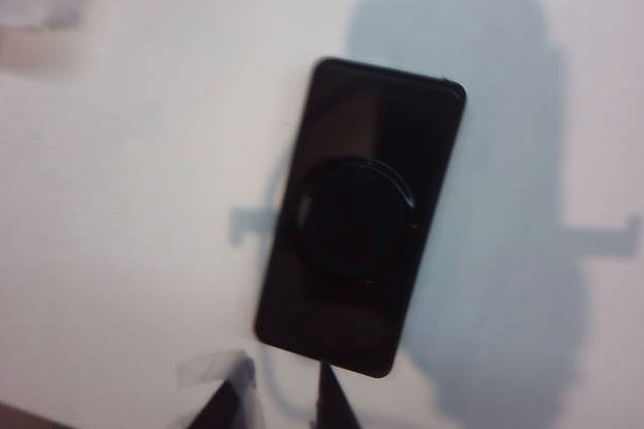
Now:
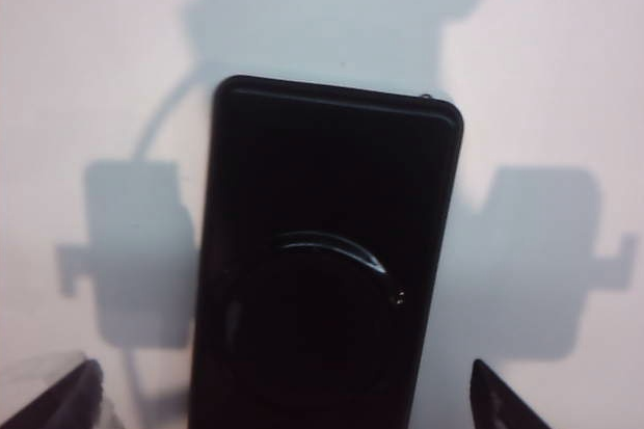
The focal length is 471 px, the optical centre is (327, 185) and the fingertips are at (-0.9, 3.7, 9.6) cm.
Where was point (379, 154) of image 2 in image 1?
[410, 112]
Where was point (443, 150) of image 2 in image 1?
[450, 112]
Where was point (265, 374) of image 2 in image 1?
[319, 248]
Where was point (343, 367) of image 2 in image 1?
[370, 250]
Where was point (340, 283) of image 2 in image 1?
[376, 192]
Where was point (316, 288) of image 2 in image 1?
[360, 193]
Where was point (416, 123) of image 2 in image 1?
[435, 93]
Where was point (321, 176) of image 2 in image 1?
[373, 123]
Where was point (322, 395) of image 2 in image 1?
[354, 268]
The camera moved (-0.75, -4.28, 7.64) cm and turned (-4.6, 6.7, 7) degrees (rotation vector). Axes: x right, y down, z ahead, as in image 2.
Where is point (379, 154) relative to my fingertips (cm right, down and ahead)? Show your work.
In image 1: (410, 112)
Lens distortion: small
Corrected for the turn = (410, 112) rotated by (4.6, -6.7, -7) degrees = (343, 68)
Shift in y = 68 − 154 = -86 px
Pixels from centre = 68 − 185 = -117 px
Depth = (focal length × move down − pixels from centre × move ahead) / shift = (471 × (-4.28) − (-117) × 7.64) / (-86) = (-2015.88 − (-893.88)) / (-86) = -1122 / (-86) = 13.0 cm
Right of the camera = (x − centre x) × depth / focal length = (379 − 327) × 13.0 / 471 = 1.4 cm
Down from the camera = (y − centre y) × depth / focal length = (154 − 185) × 13.0 / 471 = -0.9 cm
Offset = (right, down, depth) − fingertips = (1.4, -0.9, 13.0) − (-0.9, 3.7, 9.6) = (2.3, -4.6, 3.4) cm
Is that point where the fingertips would close? no
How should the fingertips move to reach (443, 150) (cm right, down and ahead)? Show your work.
In image 1: (450, 112)
Lens distortion: small
Corrected for the turn = (450, 112) rotated by (4.6, -6.7, -7) degrees = (382, 64)
Shift in y = 64 − 150 = -86 px
Pixels from centre = 64 − 185 = -121 px
Depth = (focal length × move down − pixels from centre × move ahead) / shift = (471 × (-4.28) − (-121) × 7.64) / (-86) = (-2015.88 − (-924.44)) / (-86) = -1091.44 / (-86) = 12.7 cm
Right of the camera = (x − centre x) × depth / focal length = (443 − 327) × 12.7 / 471 = 3.1 cm
Down from the camera = (y − centre y) × depth / focal length = (150 − 185) × 12.7 / 471 = -0.9 cm
Offset = (right, down, depth) − fingertips = (3.1, -0.9, 12.7) − (-0.9, 3.7, 9.6) = (4.0, -4.6, 3.1) cm
Is that point where the fingertips would close? no
